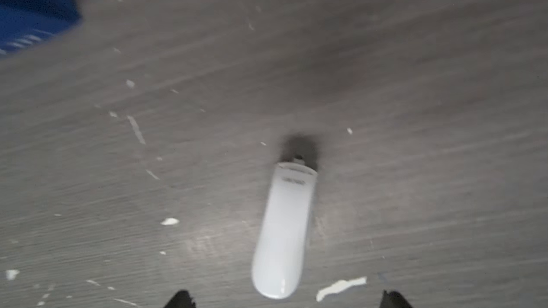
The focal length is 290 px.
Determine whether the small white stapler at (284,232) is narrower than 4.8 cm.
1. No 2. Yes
2

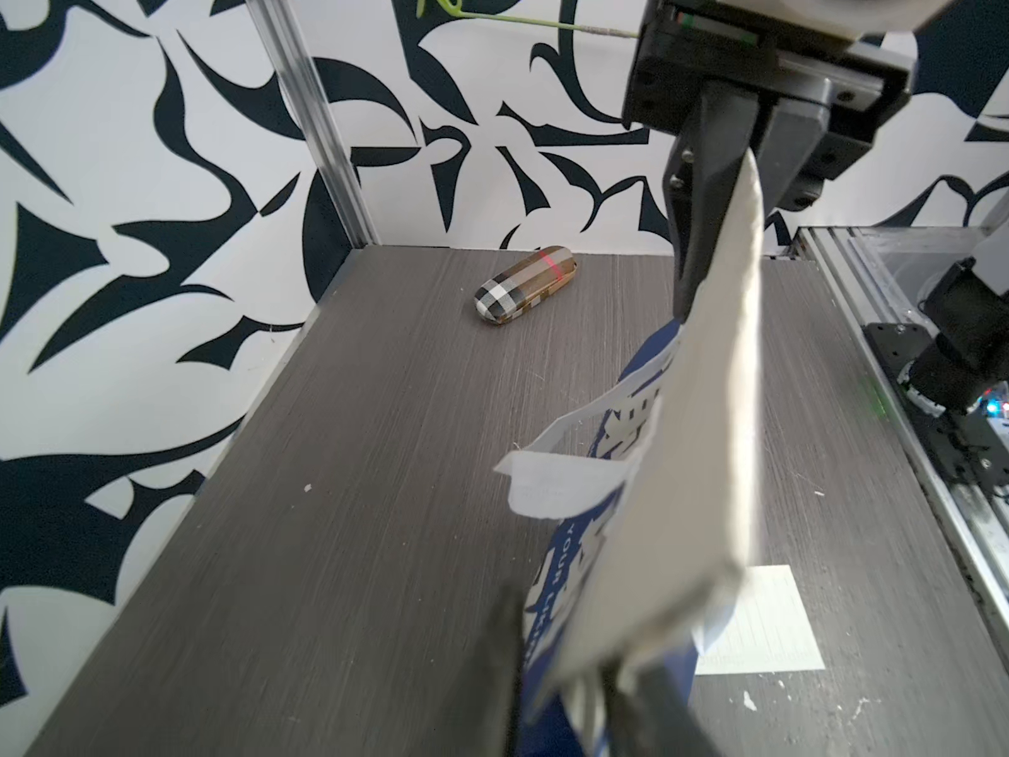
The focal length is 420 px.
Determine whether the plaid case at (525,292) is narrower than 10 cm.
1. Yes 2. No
1

